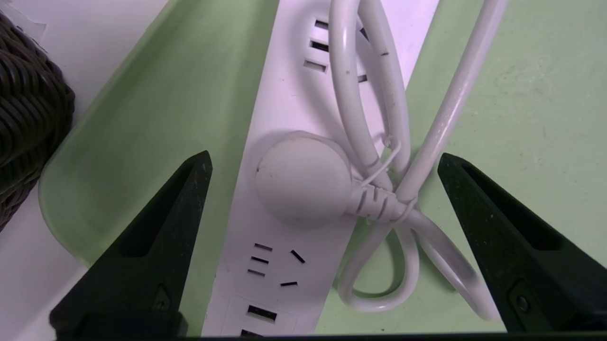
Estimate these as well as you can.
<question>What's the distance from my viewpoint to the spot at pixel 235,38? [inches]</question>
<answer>5.2 inches</answer>
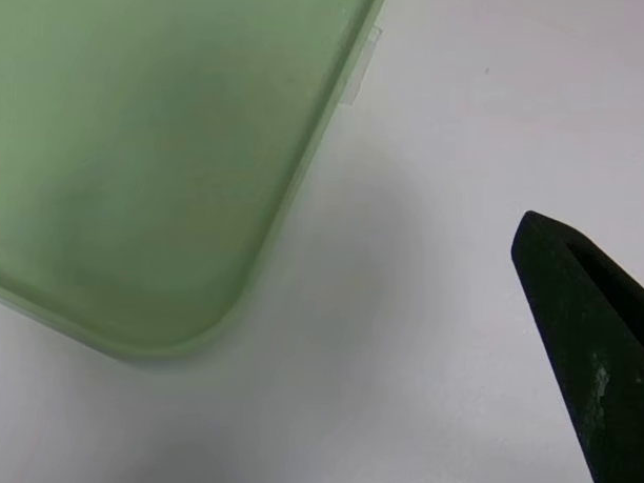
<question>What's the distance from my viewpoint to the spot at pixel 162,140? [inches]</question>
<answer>9.2 inches</answer>
